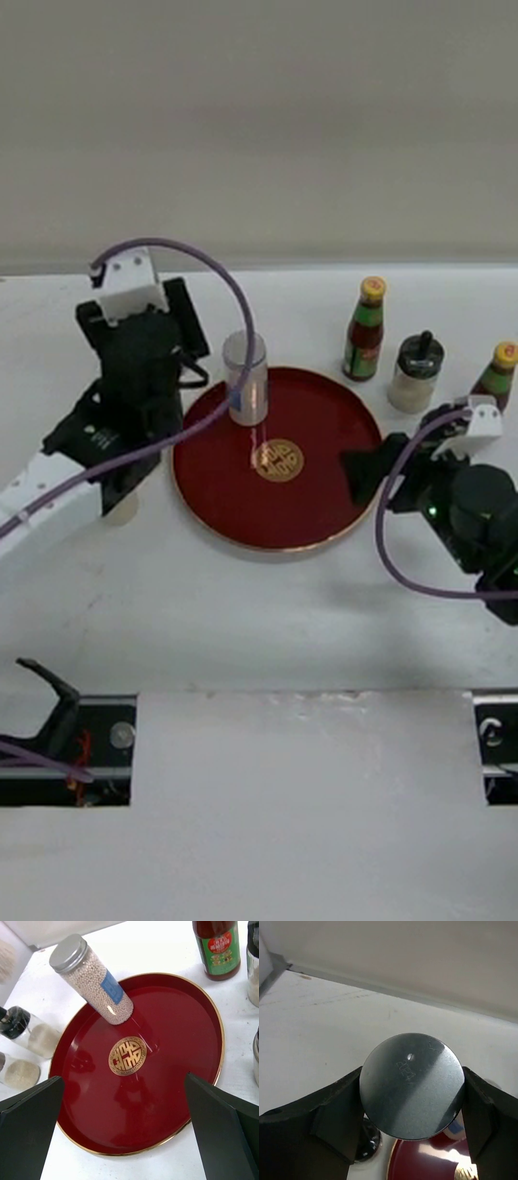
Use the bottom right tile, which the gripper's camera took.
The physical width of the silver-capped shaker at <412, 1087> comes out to 5.8 cm.
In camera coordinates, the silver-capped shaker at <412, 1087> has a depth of 12.1 cm.
